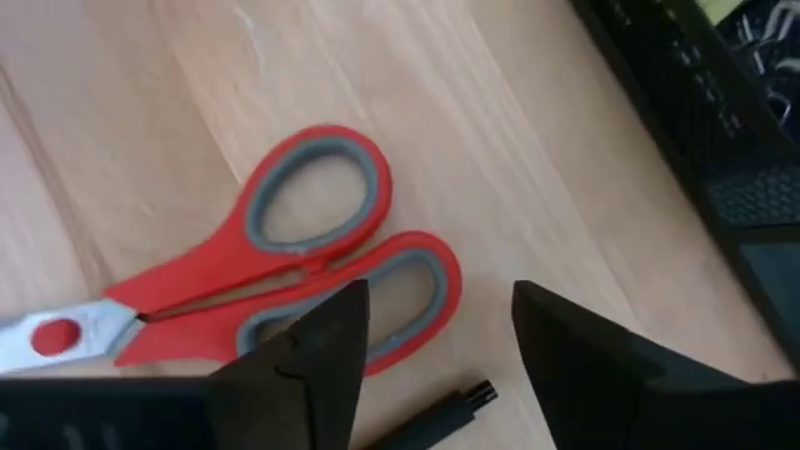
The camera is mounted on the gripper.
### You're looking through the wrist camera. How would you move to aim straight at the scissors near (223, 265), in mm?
left by 63 mm, then up by 4 mm

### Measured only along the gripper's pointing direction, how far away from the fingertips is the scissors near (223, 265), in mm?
10 mm

